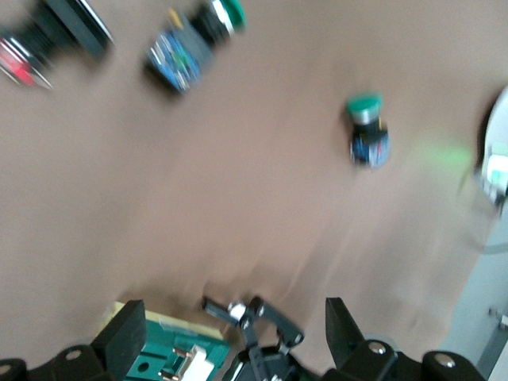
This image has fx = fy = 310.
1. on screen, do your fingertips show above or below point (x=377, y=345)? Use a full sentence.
The fingertips appear above point (x=377, y=345) in the picture.
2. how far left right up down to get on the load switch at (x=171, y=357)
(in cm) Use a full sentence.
To face the load switch at (x=171, y=357) head-on, the hand should translate 6.1 cm to the left and 9.3 cm down.
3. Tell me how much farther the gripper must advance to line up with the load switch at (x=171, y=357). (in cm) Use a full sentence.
In the pointing direction, the distance still to close between the jaws and the load switch at (x=171, y=357) is 8.8 cm.
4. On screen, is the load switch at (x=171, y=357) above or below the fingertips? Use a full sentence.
In the image, the load switch at (x=171, y=357) is below the fingertips.
